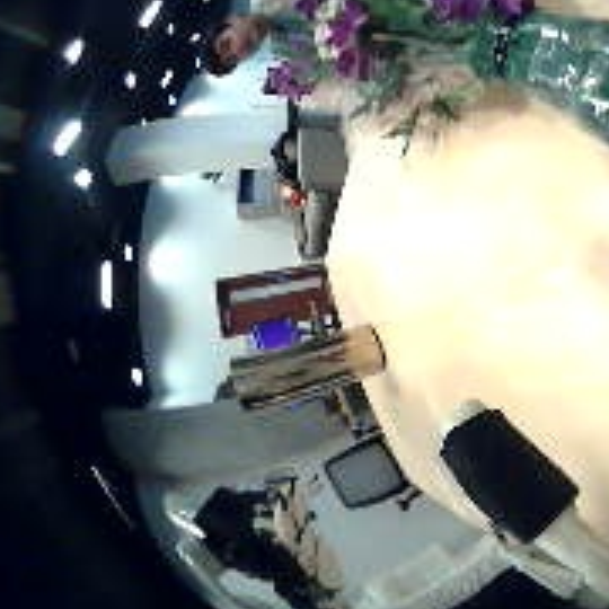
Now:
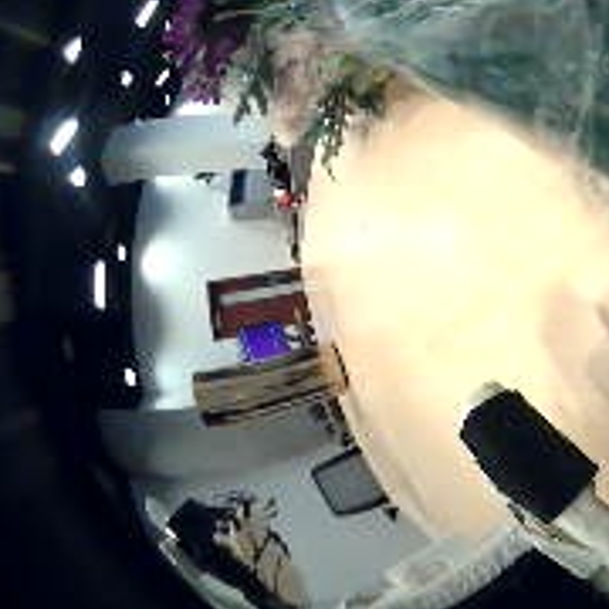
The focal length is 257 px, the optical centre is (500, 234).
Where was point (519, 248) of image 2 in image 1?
[585, 214]
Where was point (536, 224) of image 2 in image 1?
[597, 199]
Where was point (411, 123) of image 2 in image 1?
[489, 130]
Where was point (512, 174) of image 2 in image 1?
[580, 169]
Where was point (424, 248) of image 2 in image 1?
[504, 221]
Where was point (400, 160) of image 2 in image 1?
[479, 157]
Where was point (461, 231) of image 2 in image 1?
[540, 206]
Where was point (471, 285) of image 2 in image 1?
[548, 242]
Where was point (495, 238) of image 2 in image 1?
[568, 209]
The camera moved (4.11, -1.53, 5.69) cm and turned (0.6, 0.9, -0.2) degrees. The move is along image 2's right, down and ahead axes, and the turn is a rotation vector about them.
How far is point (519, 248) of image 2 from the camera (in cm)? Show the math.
Same point in image 1: (585, 214)
Lens distortion: small
With the camera's turn undone = (585, 214) rotated by (-0.6, -0.9, 0.2) degrees = (581, 217)
Shift in x = 581 − 519 = 62 px
Pixels from centre = 581 − 500 = 81 px
Depth = (focal length × move right − pixels from centre × move ahead) / shift = (257 × 4.11 − 81 × 5.69) / 62 = (1056.27 − 460.89) / 62 = 595.38 / 62 = 9.6 cm
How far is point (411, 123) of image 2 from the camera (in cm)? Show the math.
Same point in image 1: (489, 130)
Lens distortion: too large to triangulate
Estimated depth ≈ 13.9 cm
